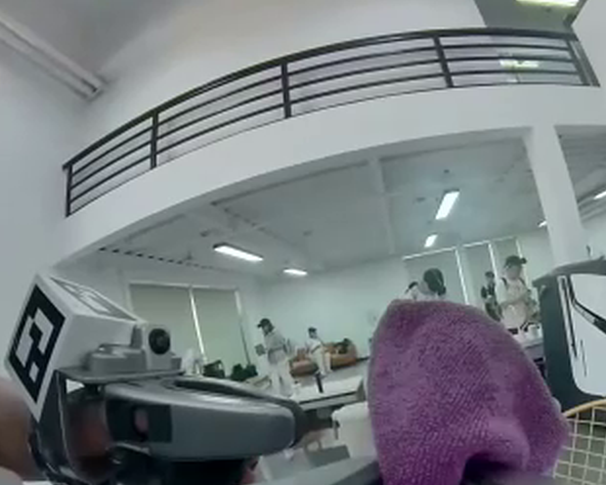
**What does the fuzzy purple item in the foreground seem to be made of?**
Soft towel-like fabric

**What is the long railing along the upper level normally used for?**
Stopping people from falling

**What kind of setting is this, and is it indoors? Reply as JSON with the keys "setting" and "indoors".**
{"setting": "large workroom with an upper balcony", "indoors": true}

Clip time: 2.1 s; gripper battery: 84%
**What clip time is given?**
The clip time is 2.1 s.

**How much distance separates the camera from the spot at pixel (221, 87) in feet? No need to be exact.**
11 feet

